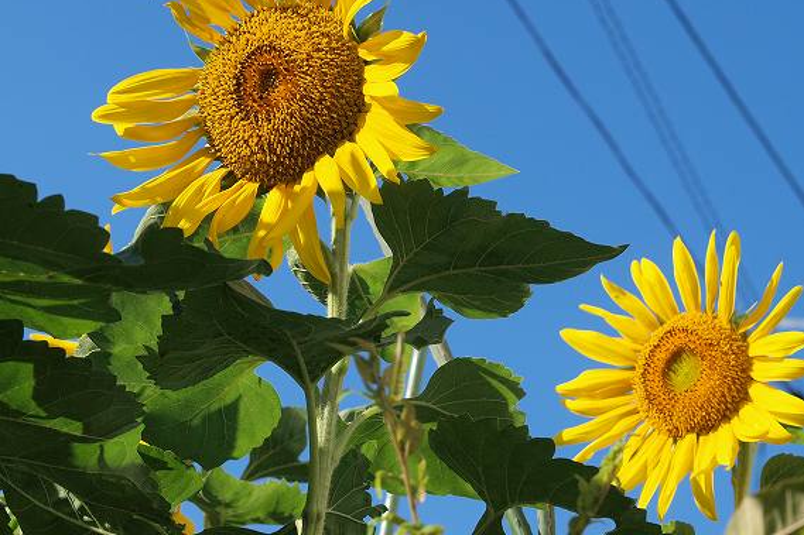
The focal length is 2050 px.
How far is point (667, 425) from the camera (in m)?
1.335
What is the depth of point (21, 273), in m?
0.888
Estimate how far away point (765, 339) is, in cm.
131.8
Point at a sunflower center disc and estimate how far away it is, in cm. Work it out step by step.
Location: (281, 92)
Edge pixels: (235, 172), (328, 10)
Size in pixels = sqrt((328 - 235)**2 + (172 - 10)**2) = 187 px
Actual size ~ 10.3 cm
Distance from the camera = focal length * actual size / size in pixels = 2050 * 10.3 / 187 = 112.9 cm
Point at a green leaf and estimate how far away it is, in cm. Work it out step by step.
Location: (472, 250)
Edge pixels: (379, 227), (611, 259)
Size in pixels = sqrt((611 - 379)**2 + (259 - 227)**2) = 234 px
Actual size ~ 11.5 cm
Distance from the camera = focal length * actual size / size in pixels = 2050 * 11.5 / 234 = 100.7 cm
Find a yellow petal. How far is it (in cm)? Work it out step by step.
Location: (153, 154)
Edge pixels: (110, 163), (202, 136)
Size in pixels = sqrt((202 - 110)**2 + (163 - 136)**2) = 96 px
Actual size ~ 5.3 cm
Distance from the camera = focal length * actual size / size in pixels = 2050 * 5.3 / 96 = 113.2 cm
